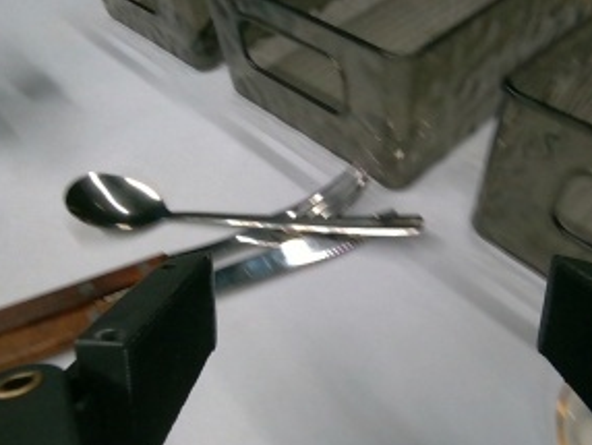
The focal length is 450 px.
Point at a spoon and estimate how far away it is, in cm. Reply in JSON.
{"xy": [112, 201], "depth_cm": 23.3}
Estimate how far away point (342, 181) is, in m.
0.235
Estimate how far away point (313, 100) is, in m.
0.235
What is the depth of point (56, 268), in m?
0.225
